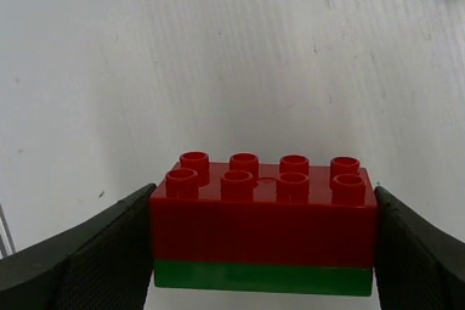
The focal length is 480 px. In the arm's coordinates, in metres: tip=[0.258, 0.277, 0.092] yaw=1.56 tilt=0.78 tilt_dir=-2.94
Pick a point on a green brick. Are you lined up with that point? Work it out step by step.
Green brick: pixel (171, 274)
Going straight down, the gripper lands at: (264, 197)
Gap right in the picture ~ -0.021 m
Gap up in the picture ~ -0.017 m
Picture right, in the arm's axes = (cos(yaw), sin(yaw)) = (cos(1.56), sin(1.56)) = (0.011, 1.000)
Picture up, in the arm's axes = (-sin(yaw), cos(yaw)) = (-1.000, 0.011)
Move = gap right * picture right + gap up * picture up = -0.021 * (0.011, 1.000) + (-0.017) * (-1.000, 0.011) = (0.017, -0.021) m
Target = tip + move = (0.258, 0.277) + (0.017, -0.021) = (0.275, 0.256) m
Distance to move = sqrt(0.017**2 + (-0.021)**2) = 0.027 m
Lined up (within 0.02 m)? 0.027 >= 0.02, so no
